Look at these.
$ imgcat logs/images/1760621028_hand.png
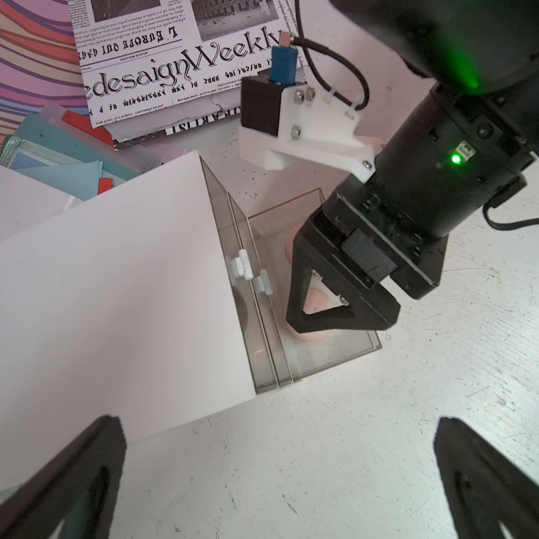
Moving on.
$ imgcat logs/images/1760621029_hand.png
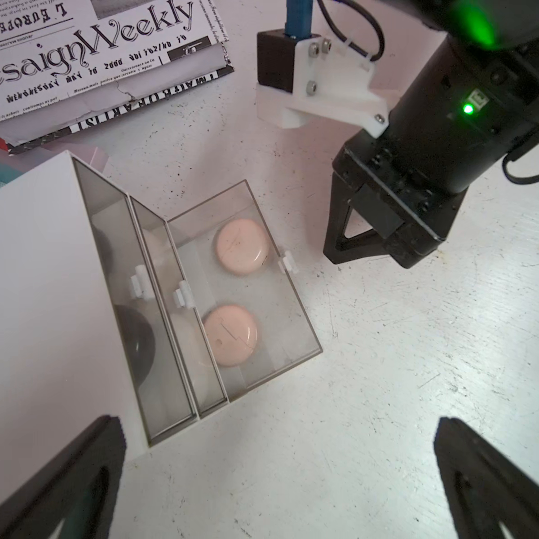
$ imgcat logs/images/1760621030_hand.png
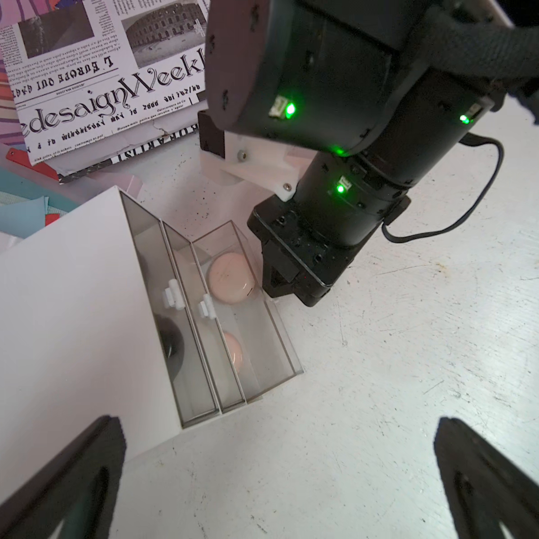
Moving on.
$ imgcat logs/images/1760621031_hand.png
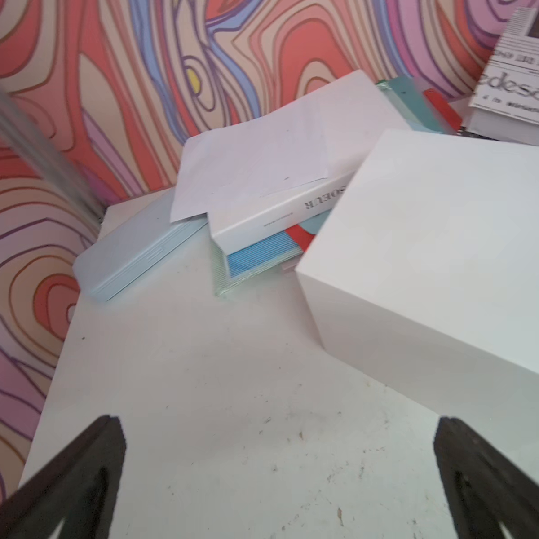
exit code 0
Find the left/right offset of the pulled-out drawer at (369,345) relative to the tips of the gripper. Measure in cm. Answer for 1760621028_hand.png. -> Just about 7.4 cm right.
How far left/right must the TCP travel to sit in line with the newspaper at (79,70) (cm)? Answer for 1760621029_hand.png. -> Estimate: 20.5 cm left.
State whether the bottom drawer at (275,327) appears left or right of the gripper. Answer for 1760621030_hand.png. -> Left for the bottom drawer at (275,327).
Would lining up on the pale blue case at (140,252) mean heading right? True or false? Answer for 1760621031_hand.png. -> false
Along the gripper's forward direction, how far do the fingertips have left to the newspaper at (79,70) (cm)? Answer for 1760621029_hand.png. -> The newspaper at (79,70): 27.6 cm.
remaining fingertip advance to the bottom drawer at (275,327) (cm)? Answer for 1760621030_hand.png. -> Something like 18.2 cm.
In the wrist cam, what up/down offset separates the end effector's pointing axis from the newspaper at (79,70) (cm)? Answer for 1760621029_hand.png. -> It's 11.4 cm up.
